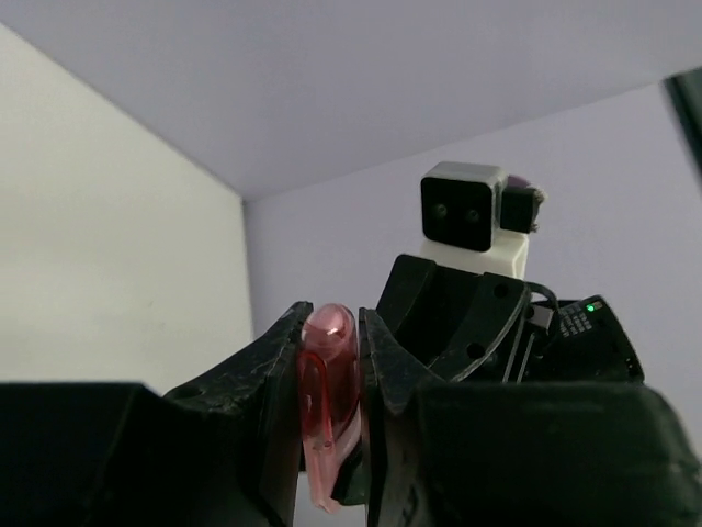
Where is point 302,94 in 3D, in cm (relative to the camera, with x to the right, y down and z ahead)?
(-8.0, -28.3, 70.5)

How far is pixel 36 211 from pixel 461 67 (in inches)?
25.06

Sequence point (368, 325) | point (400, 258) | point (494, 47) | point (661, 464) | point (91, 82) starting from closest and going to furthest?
point (661, 464) < point (368, 325) < point (400, 258) < point (91, 82) < point (494, 47)

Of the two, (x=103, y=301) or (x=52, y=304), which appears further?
(x=103, y=301)

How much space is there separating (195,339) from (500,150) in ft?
2.20

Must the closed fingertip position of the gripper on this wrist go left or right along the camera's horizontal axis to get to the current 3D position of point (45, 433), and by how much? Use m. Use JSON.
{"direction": "left", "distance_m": 0.017}

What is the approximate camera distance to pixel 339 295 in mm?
895

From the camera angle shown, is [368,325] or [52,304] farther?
[52,304]

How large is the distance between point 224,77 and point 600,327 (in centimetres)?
60.7

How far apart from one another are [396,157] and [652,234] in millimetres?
498

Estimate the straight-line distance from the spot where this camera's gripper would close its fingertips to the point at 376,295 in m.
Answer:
0.73

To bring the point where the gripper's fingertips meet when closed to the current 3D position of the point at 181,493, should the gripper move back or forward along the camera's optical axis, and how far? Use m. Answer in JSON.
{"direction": "back", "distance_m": 0.117}

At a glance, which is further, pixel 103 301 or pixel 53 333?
pixel 103 301

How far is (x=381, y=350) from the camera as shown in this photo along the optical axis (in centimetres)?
10.1

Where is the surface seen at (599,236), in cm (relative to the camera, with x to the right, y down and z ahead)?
(44.2, -5.5, 76.1)

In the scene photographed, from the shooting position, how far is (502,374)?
0.19m

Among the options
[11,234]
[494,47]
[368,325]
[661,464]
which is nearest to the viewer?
[661,464]

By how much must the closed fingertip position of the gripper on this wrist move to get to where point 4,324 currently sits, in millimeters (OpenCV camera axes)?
(-335, 39, 270)

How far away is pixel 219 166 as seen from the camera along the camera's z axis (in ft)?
2.81

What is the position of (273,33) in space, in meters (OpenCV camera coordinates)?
(-0.105, -0.317, 0.580)

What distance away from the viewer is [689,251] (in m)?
0.71

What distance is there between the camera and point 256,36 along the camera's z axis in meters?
0.58

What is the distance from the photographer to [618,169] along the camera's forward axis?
2.542 ft

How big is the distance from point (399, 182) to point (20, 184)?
25.84 inches

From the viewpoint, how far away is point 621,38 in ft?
2.27

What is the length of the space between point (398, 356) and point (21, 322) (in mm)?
486

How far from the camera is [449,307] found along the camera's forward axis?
212 mm
